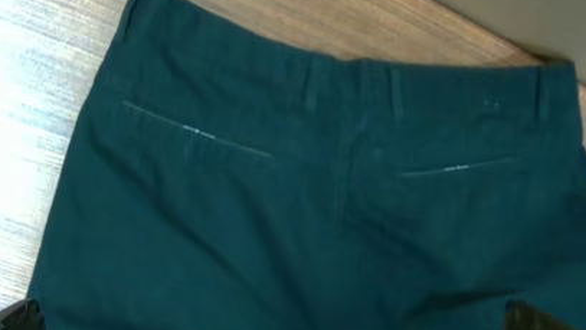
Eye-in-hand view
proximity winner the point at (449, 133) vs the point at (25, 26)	point at (25, 26)
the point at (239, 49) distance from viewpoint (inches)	16
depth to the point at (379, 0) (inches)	17
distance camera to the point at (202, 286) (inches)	15
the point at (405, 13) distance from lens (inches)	17
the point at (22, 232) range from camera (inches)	14
